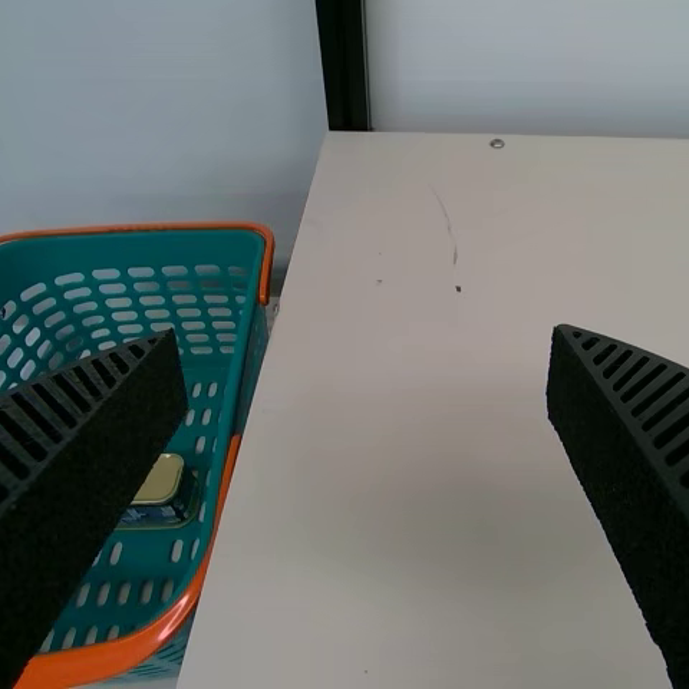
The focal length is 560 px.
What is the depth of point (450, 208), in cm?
47.9
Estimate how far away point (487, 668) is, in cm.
25.2
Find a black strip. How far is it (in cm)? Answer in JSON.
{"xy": [342, 25], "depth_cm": 49.6}
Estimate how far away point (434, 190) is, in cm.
49.6
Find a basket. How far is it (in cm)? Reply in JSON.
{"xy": [33, 300], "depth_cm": 53.0}
